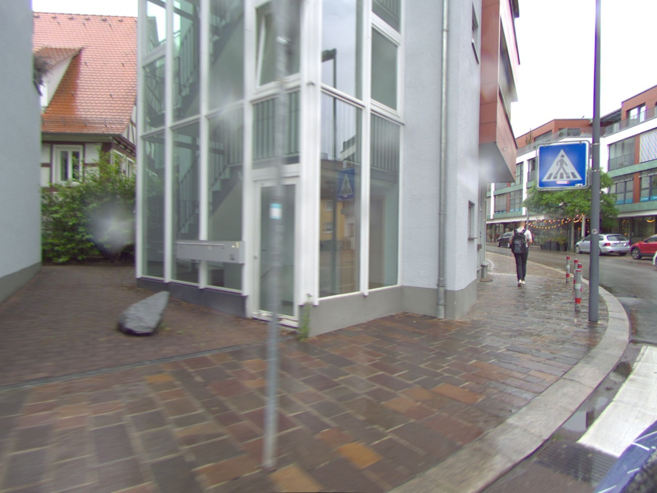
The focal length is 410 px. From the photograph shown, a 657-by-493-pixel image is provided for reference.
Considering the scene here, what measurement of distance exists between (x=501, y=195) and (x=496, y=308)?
46.5m

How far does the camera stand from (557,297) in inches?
370

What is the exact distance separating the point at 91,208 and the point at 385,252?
10255mm

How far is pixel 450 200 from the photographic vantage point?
7.08 m

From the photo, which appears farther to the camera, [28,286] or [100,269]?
[100,269]

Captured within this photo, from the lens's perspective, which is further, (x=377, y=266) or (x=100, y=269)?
(x=100, y=269)

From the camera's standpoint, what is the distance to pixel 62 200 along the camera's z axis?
13735mm

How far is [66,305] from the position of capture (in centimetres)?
670

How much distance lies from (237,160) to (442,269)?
605cm

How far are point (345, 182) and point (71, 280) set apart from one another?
6.78m

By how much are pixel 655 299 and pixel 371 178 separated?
727cm

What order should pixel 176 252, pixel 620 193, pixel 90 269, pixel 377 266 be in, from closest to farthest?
pixel 176 252, pixel 377 266, pixel 90 269, pixel 620 193

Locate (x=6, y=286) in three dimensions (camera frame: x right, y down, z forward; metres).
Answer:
(-5.62, 0.68, 6.97)

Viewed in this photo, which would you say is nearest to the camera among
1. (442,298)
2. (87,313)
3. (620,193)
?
(87,313)

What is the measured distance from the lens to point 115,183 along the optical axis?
513 inches

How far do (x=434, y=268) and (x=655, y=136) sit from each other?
3364 cm

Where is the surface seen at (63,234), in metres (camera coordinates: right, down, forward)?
(-7.94, -0.34, 12.01)

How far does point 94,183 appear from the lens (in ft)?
40.7

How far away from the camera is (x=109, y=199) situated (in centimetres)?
1294

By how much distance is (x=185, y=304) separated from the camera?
7146 millimetres

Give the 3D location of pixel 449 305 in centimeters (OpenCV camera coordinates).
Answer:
(209, 99, 712)

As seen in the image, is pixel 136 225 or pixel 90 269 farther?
pixel 90 269

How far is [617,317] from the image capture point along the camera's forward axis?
7.40 metres
